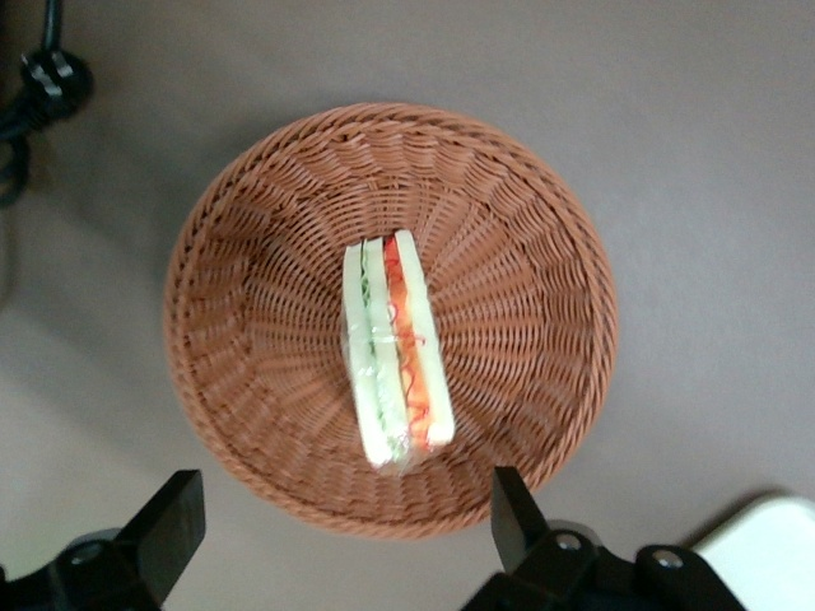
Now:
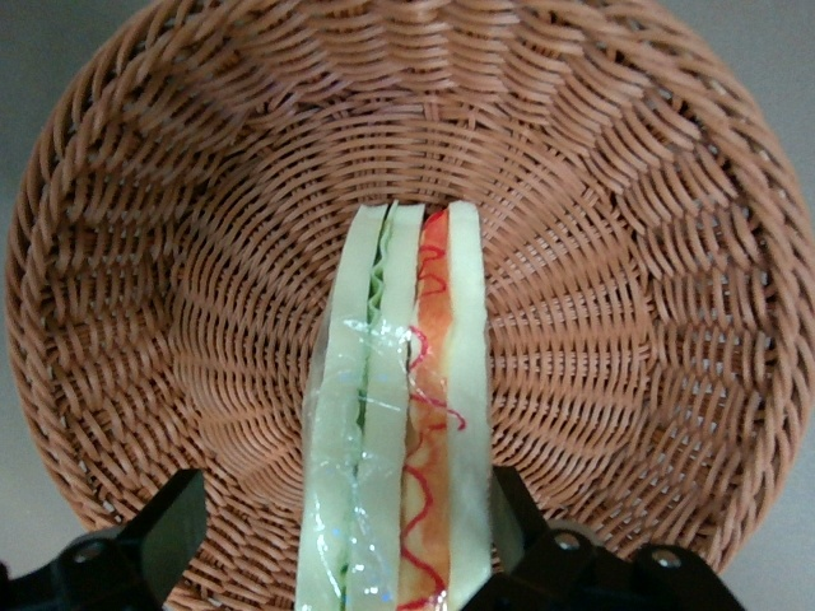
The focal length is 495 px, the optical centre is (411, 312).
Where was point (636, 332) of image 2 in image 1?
[525, 279]
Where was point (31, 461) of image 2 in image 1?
[174, 464]
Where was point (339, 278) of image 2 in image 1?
[344, 289]
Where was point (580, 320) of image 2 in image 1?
[489, 280]
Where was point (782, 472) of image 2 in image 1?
[612, 332]
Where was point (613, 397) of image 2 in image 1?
[524, 322]
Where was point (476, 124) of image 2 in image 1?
[399, 185]
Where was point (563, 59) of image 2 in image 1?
[431, 146]
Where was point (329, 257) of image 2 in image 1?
[336, 280]
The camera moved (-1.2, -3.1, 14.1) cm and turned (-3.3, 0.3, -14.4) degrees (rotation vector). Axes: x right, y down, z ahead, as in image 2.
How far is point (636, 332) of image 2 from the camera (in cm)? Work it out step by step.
Match in image 1: (525, 279)
Lens distortion: small
Without the rotation = (525, 279) rotated by (3.3, -0.3, 14.4) degrees = (531, 280)
Shift in x = 531 - 636 = -105 px
Pixels from centre = 531 - 411 = 120 px
Depth = (focal length * move right - pixels from centre * move ahead) / shift = (495 * (-1.2) - 120 * 14.1) / (-105) = (-594 - 1692) / (-105) = -2286 / (-105) = 21.8 cm
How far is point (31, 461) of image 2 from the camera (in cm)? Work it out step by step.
Match in image 1: (174, 464)
Lens distortion: small
Without the rotation = (174, 464) rotated by (3.3, -0.3, 14.4) degrees = (147, 371)
Shift in x = 147 - 31 = 116 px
Pixels from centre = 147 - 411 = -264 px
Depth = (focal length * move right - pixels from centre * move ahead) / shift = (495 * (-1.2) - (-264) * 14.1) / 116 = (-594 - (-3722.4)) / 116 = 3128.4 / 116 = 27.0 cm
